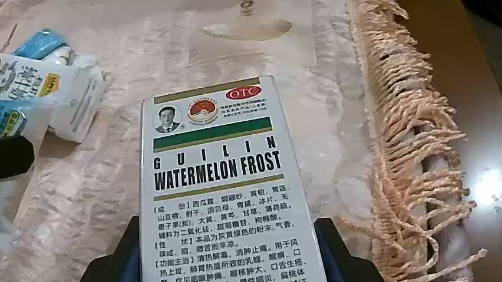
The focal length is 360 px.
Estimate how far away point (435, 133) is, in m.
0.151
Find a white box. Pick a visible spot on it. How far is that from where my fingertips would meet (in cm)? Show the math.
Where the fingertips would meet: at (227, 232), depth ~ 12.9 cm
White box: at (228, 228), depth ~ 9.7 cm
Forward = object depth - fingertip depth = 9.7 - 12.9 = -3.2 cm
Right of the fingertips ~ 0.0 cm
Down from the fingertips ~ -1.0 cm
Total distance = sqrt(forward**2 + right**2 + down**2) = sqrt((-3.2)**2 + 0.0**2 + (-1.0)**2) = 3.4 cm
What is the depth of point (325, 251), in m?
0.094
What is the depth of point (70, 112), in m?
0.240
